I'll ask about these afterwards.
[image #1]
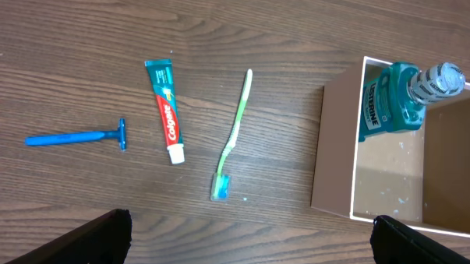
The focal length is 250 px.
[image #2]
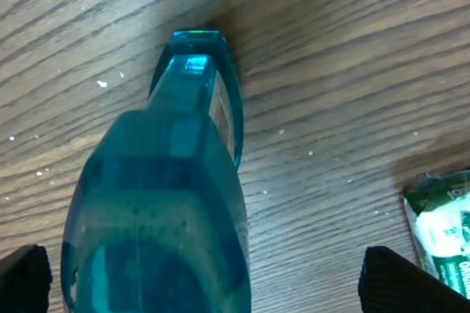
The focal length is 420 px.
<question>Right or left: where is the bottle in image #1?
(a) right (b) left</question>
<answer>a</answer>
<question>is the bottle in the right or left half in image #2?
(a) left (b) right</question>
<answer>a</answer>
